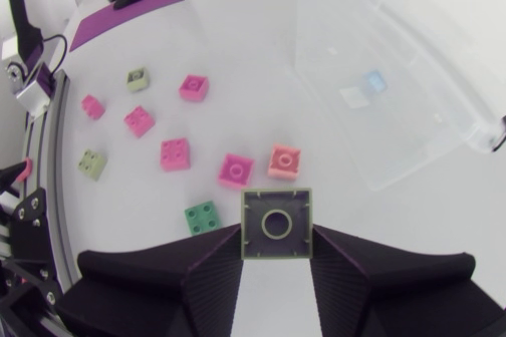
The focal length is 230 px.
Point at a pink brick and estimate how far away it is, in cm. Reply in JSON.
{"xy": [236, 169], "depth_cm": 23.6}
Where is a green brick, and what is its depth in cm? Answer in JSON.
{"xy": [201, 215], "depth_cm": 21.0}
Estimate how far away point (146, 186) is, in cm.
23.4
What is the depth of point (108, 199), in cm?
22.1
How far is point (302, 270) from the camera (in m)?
0.22
